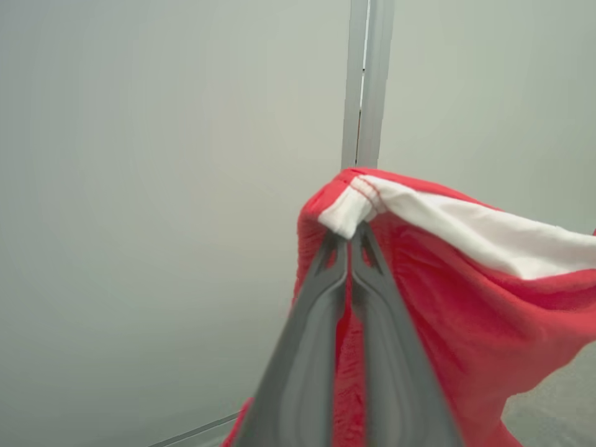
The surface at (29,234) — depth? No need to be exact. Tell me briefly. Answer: The camera sees the surface at (29,234) at a depth of 17 inches.
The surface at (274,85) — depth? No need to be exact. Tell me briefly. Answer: The camera sees the surface at (274,85) at a depth of 18 inches.
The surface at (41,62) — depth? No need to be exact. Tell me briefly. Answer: The camera sees the surface at (41,62) at a depth of 14 inches.
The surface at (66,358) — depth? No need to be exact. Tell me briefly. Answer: The camera sees the surface at (66,358) at a depth of 20 inches.
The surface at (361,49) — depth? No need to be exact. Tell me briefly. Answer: The camera sees the surface at (361,49) at a depth of 19 inches.
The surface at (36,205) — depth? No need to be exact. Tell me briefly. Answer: The camera sees the surface at (36,205) at a depth of 16 inches.
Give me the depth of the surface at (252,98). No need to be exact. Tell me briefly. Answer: Seen from the camera, the surface at (252,98) lies at a depth of 18 inches.
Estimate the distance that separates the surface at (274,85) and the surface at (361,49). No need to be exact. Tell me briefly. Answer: From the surface at (274,85) to the surface at (361,49) it is 6 inches.
